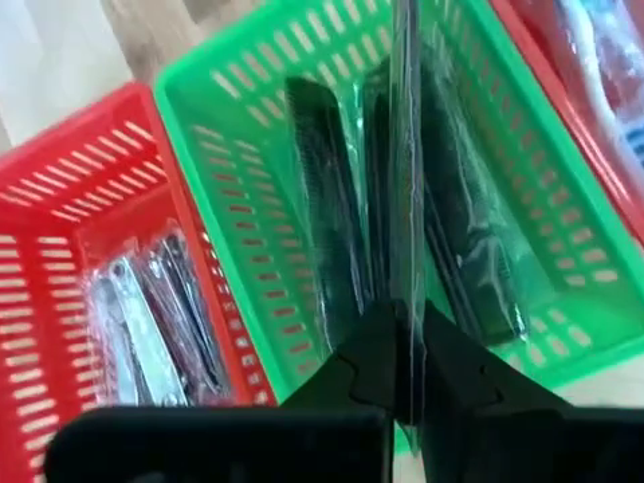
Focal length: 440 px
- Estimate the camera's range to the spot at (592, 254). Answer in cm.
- Maybe 12.3 cm.
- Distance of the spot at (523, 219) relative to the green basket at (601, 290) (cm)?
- Looks like 3.9 cm.
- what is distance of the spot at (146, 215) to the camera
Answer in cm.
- 22.5 cm from the camera.
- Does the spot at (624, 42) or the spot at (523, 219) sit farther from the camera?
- The spot at (523, 219) sits farther back.
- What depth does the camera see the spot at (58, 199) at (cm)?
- Looks like 21.4 cm.
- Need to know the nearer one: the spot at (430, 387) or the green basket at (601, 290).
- Should be the spot at (430, 387).
